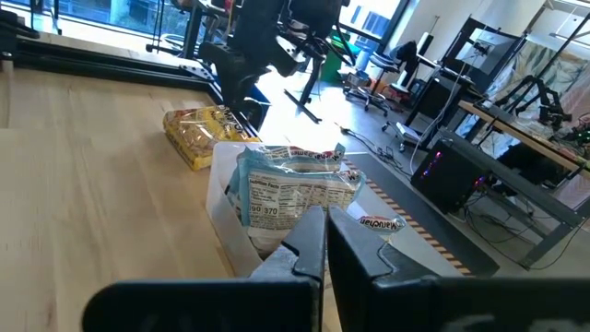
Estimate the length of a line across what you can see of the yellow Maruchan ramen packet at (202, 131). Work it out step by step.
Real size ≈ 10.6 cm
Edge pixels: (174, 145), (233, 116)
Apparent size = √((233 − 174)² + (145 − 116)²) = 66 px
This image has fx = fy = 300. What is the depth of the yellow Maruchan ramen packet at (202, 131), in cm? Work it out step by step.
Depth = focal length × real size / apparent size = 300 × 10.6 / 66 = 48.2 cm
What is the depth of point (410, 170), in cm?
310.0
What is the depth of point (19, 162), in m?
0.312
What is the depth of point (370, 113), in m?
4.245
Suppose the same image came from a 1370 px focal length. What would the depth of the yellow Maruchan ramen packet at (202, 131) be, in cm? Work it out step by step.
Depth = focal length × real size / apparent size = 1370 × 10.6 / 66 = 220.0 cm
